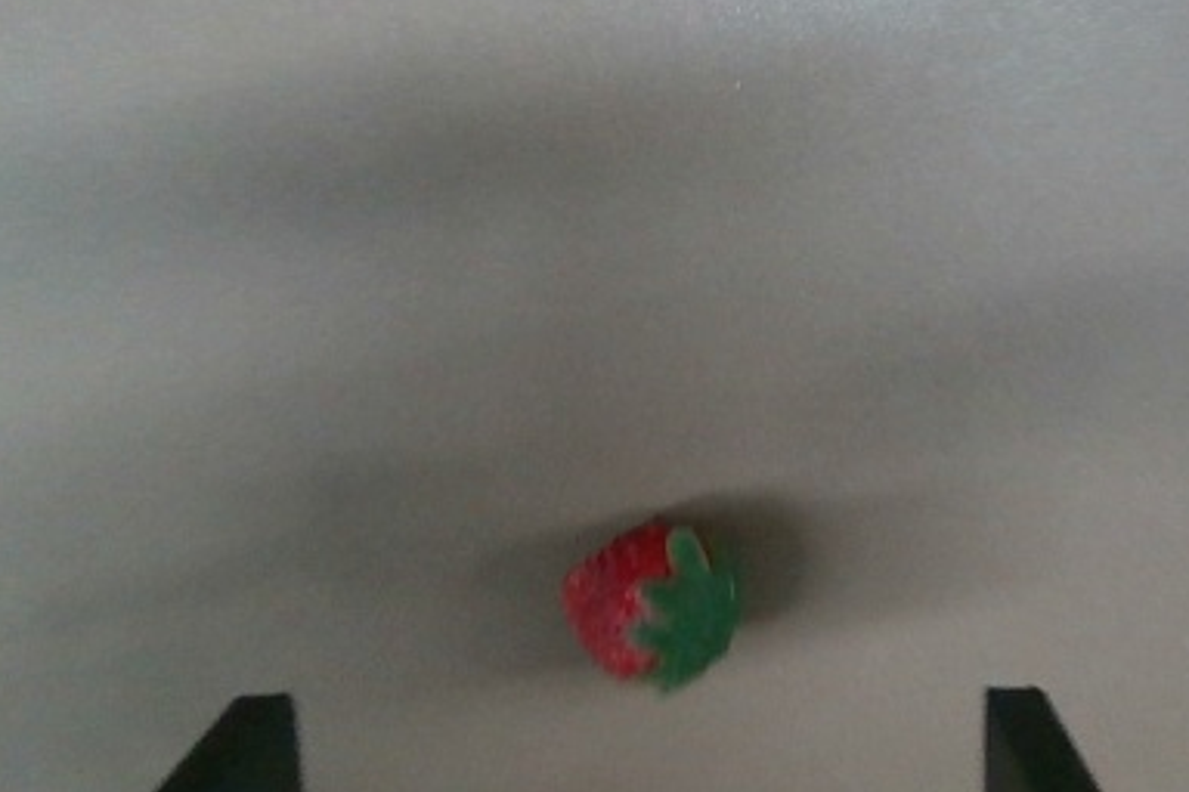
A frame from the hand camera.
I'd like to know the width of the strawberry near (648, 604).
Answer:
3.1 centimetres
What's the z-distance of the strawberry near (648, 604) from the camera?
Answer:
23.3 centimetres
